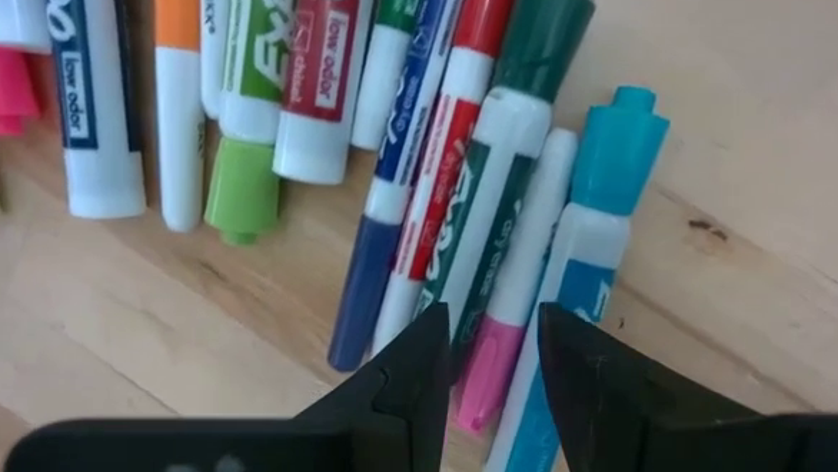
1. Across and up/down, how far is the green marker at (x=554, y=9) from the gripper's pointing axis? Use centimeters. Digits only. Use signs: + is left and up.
(-1.3, 6.7)
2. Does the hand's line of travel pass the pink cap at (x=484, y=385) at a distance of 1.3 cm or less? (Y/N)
N
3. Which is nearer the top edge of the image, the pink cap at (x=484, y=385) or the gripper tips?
the gripper tips
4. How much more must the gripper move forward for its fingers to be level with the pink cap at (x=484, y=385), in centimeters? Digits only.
0.6
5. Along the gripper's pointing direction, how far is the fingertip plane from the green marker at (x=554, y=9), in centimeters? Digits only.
1.8
